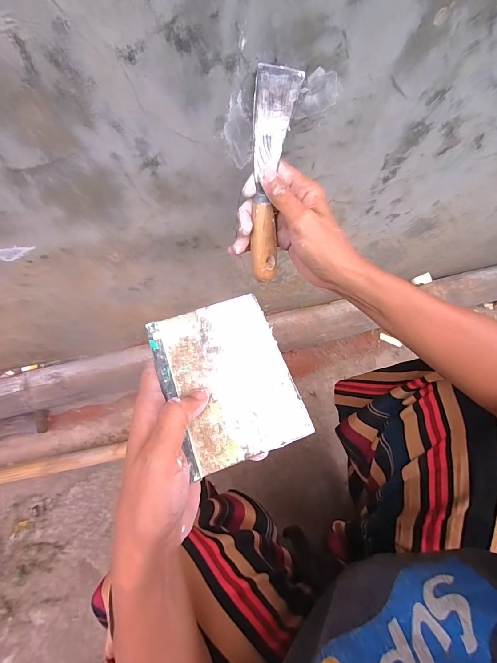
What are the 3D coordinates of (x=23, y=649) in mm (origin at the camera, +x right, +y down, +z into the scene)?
(-346, 489, 499)

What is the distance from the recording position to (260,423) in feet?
0.723

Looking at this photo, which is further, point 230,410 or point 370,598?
point 370,598

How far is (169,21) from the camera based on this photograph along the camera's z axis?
19.5cm

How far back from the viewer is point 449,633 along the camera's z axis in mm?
191

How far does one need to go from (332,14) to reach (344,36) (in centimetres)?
1.8

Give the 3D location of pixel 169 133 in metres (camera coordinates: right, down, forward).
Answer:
(-0.064, -0.158, 0.260)

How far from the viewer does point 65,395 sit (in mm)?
579

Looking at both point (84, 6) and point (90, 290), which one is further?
point (90, 290)

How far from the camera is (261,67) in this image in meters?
0.233

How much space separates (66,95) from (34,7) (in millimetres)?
46

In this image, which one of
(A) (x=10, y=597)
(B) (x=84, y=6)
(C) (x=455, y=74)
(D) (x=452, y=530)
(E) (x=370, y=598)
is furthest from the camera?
(A) (x=10, y=597)

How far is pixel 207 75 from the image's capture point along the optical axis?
23.0cm

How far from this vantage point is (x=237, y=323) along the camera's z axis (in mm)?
254

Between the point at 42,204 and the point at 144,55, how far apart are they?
0.510ft

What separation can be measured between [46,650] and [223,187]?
0.722 meters

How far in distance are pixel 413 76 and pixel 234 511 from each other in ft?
1.563

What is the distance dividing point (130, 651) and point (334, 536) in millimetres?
328

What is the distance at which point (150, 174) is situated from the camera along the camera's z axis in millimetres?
290

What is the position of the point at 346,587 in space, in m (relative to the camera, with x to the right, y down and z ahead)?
(0.084, 0.219, 0.278)

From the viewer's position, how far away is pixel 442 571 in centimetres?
22.1

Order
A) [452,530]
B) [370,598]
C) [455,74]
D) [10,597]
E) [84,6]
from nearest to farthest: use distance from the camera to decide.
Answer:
[84,6]
[370,598]
[455,74]
[452,530]
[10,597]

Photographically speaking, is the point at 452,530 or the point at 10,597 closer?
the point at 452,530
